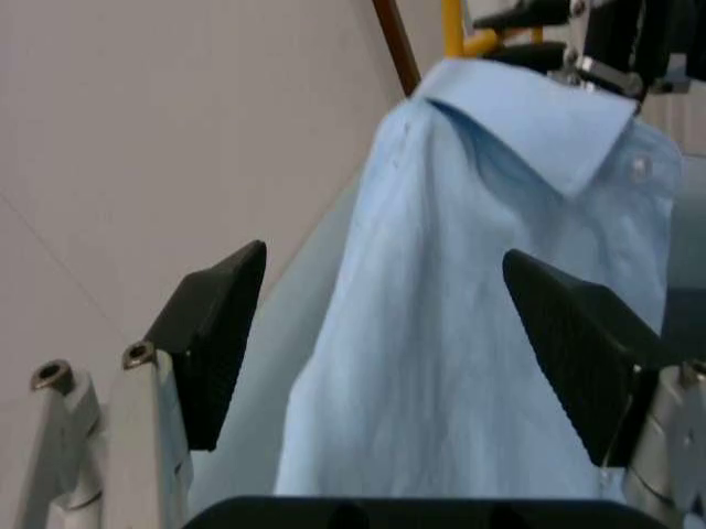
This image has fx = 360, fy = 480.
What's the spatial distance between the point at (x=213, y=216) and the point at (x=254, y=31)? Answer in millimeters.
272 mm

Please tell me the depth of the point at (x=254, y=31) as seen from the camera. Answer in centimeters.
65.0 cm

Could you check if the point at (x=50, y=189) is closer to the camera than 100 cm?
yes

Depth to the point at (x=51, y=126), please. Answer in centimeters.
44.8 cm

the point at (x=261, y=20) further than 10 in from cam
yes

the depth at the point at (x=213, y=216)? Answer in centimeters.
59.2 cm

